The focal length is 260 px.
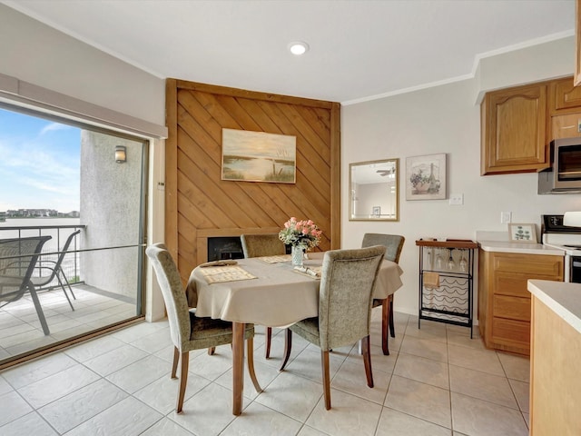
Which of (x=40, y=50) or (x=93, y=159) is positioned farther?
(x=93, y=159)

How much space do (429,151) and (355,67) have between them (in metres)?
1.30

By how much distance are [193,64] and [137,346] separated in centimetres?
283

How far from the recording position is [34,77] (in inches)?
80.2

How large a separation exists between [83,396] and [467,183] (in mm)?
3873

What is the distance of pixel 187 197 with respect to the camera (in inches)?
123

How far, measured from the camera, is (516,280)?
2.20 metres

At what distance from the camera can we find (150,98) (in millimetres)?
2852

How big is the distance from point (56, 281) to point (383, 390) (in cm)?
291

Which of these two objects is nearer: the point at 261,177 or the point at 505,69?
the point at 505,69

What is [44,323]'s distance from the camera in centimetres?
229

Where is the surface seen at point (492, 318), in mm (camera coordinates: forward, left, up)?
(2291, -1788, -888)

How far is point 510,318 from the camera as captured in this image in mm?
2223

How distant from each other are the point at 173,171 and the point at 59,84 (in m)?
1.17

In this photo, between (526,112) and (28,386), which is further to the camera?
(526,112)

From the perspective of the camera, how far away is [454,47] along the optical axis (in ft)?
7.89

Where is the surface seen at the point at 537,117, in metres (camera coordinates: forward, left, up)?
(2.35, -2.24, 0.91)

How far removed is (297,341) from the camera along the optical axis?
251 centimetres

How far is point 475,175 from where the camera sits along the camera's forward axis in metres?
2.85

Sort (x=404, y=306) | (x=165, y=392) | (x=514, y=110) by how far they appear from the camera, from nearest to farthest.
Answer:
(x=165, y=392), (x=514, y=110), (x=404, y=306)

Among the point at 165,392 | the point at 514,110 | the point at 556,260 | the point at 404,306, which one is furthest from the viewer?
the point at 404,306

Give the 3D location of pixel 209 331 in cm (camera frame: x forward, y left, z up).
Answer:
(163, 51, -72)

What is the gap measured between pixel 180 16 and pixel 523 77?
3009 millimetres
